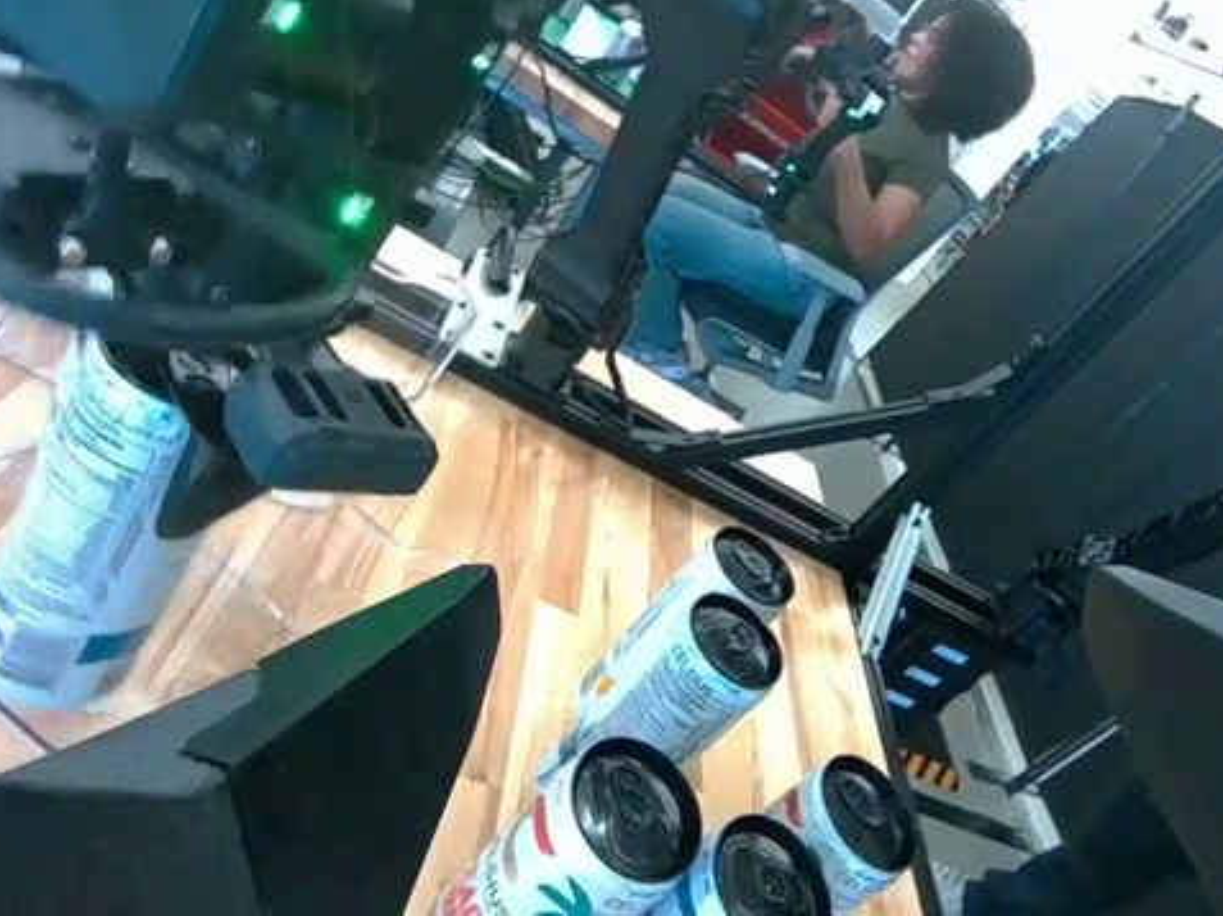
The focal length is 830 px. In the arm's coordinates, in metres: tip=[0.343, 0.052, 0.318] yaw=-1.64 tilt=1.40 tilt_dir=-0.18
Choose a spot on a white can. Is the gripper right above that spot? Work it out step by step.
White can: pixel (75, 593)
Going straight down, the gripper lands: below the picture
Offset right in the picture ≈ -0.138 m
Offset up in the picture ≈ 0.144 m
Picture right, in the arm's axes = (cos(yaw), sin(yaw)) = (cos(-1.64), sin(-1.64)) = (-0.069, -0.998)
Picture up, in the arm's axes = (-sin(yaw), cos(yaw)) = (0.998, -0.069)
Move = offset right × picture right + offset up × picture up = -0.138 × (-0.069, -0.998) + 0.144 × (0.998, -0.069) = (0.153, 0.128) m
New position = tip + move = (0.343, 0.052) + (0.153, 0.128) = (0.496, 0.180) m
Length of the move = √(0.153² + 0.128²) = 0.199 m
Lined up (within 0.02 m)? 0.199 ≥ 0.02, so no
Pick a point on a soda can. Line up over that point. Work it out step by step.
Soda can: pixel (755, 876)
Going straight down, the gripper lands: below the picture
Offset right in the picture ≈ 0.120 m
Offset up in the picture ≈ 0.097 m
Picture right, in the arm's axes = (cos(yaw), sin(yaw)) = (cos(-1.64), sin(-1.64)) = (-0.069, -0.998)
Picture up, in the arm's axes = (-sin(yaw), cos(yaw)) = (0.998, -0.069)
Move = offset right × picture right + offset up × picture up = 0.120 × (-0.069, -0.998) + 0.097 × (0.998, -0.069) = (0.089, -0.126) m
New position = tip + move = (0.343, 0.052) + (0.089, -0.126) = (0.432, -0.074) m
Length of the move = √(0.089² + (-0.126)²) = 0.154 m
Lined up to begin with (within 0.02 m)? 0.154 ≥ 0.02, so no
